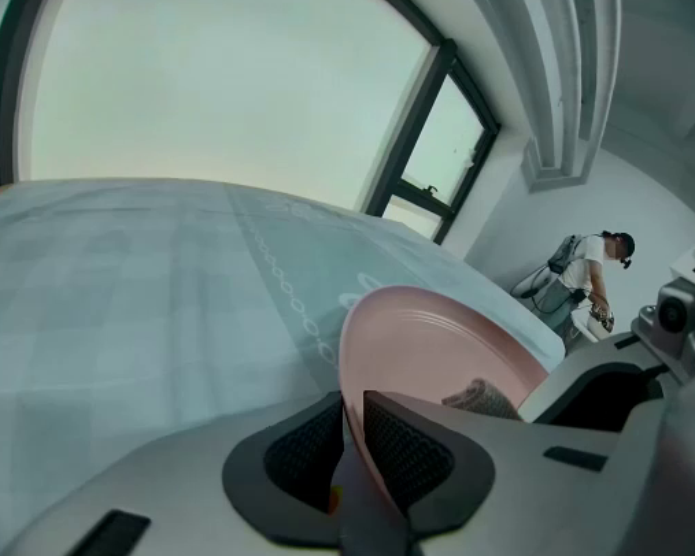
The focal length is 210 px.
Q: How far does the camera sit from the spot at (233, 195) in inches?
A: 16.4 in.
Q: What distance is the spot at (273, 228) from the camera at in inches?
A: 12.8 in.
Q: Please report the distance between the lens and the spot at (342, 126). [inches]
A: 34.7 in.
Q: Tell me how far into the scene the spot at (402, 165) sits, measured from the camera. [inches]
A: 42.7 in.
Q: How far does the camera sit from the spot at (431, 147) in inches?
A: 47.0 in.
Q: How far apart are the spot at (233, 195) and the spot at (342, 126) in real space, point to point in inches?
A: 29.6 in.
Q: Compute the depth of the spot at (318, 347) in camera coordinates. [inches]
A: 6.0 in.
